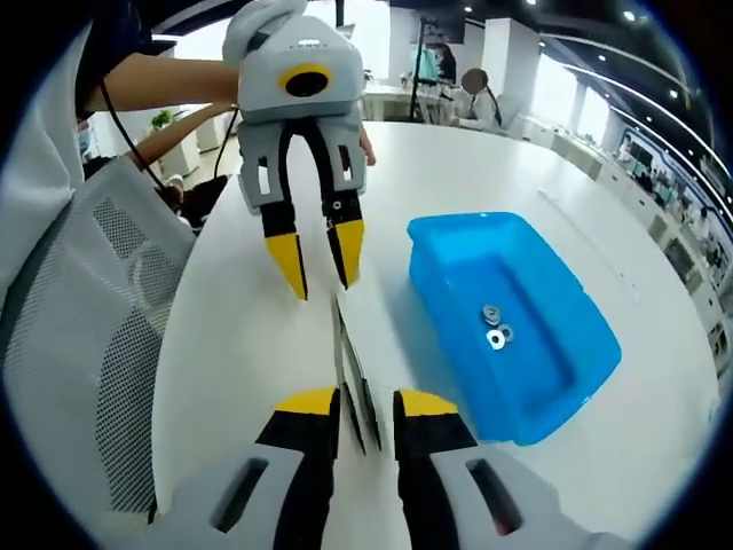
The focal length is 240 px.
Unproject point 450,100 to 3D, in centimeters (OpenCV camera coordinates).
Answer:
(76.3, -169.2, 171.7)

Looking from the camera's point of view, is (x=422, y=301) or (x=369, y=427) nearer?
(x=369, y=427)

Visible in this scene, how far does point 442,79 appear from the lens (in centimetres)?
133.5

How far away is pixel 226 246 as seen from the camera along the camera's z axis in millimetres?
237

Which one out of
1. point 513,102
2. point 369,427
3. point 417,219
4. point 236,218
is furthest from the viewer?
point 513,102

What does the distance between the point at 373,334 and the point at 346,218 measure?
3.33 inches

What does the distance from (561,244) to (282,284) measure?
0.358 meters

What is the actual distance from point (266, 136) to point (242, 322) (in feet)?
0.463

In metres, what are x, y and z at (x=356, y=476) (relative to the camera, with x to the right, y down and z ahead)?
(-0.007, 0.114, 0.107)

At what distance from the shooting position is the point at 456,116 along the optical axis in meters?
1.801

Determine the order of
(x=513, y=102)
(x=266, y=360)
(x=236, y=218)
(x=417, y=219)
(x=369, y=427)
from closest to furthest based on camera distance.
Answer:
1. (x=369, y=427)
2. (x=266, y=360)
3. (x=417, y=219)
4. (x=236, y=218)
5. (x=513, y=102)

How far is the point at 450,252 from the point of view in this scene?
0.206 m

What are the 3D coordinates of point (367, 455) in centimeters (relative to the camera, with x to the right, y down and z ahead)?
(-0.1, 10.4, 11.6)

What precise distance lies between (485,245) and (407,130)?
528 millimetres

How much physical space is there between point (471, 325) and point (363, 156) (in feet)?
0.431

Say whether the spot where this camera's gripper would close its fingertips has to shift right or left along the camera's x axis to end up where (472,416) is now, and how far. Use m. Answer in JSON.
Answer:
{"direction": "right", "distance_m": 0.063}

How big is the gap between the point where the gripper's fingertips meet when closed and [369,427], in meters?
0.029

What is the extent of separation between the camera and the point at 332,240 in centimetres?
16.5

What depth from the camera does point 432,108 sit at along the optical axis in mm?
1793

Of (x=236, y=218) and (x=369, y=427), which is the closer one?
(x=369, y=427)

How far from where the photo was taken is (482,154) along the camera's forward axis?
482 millimetres

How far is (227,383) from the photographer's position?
0.460ft

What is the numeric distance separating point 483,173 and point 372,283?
35.0 cm

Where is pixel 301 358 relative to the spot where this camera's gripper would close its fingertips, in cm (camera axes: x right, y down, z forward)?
(-5.1, -0.7, 3.3)

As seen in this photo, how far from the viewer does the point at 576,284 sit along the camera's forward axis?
0.142m

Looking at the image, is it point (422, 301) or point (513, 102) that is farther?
point (513, 102)

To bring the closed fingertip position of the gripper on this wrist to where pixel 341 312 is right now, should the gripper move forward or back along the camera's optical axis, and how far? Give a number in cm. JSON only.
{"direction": "forward", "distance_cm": 6.0}
